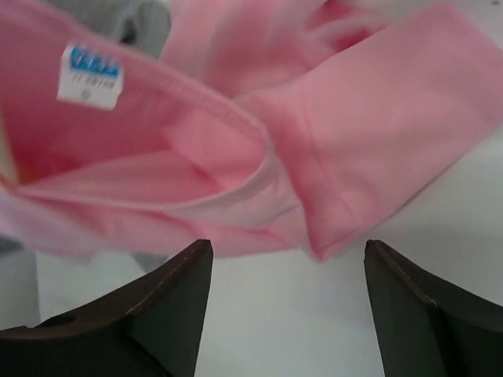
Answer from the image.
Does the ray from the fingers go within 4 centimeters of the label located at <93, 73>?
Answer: No.
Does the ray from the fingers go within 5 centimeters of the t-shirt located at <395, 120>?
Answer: No.
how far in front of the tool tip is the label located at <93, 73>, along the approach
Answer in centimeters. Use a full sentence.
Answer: The approach depth from the fingertips to the label located at <93, 73> is about 7.6 centimeters.
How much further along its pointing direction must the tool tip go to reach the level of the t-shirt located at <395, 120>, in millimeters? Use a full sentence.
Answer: The gripper's remaining advance to be level with the t-shirt located at <395, 120> is 101 millimeters.
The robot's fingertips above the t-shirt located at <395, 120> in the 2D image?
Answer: No.
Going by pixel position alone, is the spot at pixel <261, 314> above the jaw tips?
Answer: No.
